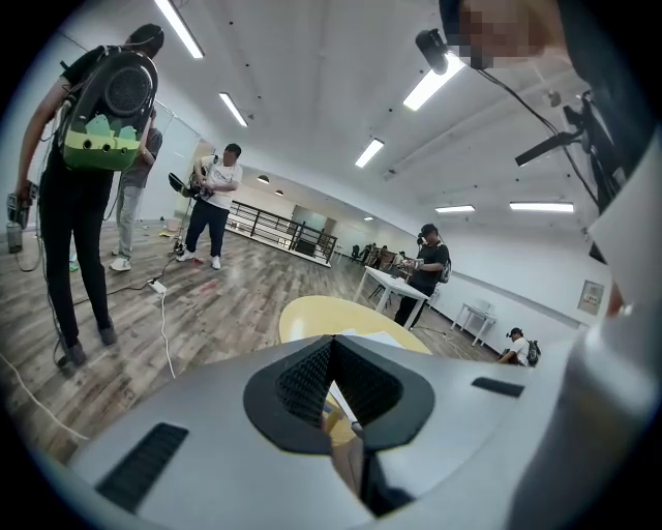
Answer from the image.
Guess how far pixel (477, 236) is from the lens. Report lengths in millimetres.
3889 mm
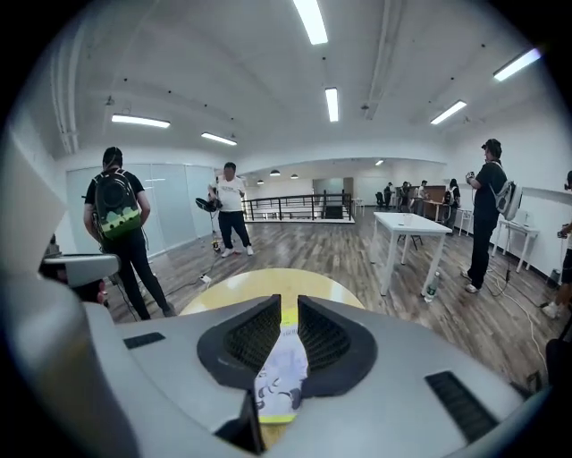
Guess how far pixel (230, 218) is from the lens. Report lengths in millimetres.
2256 mm
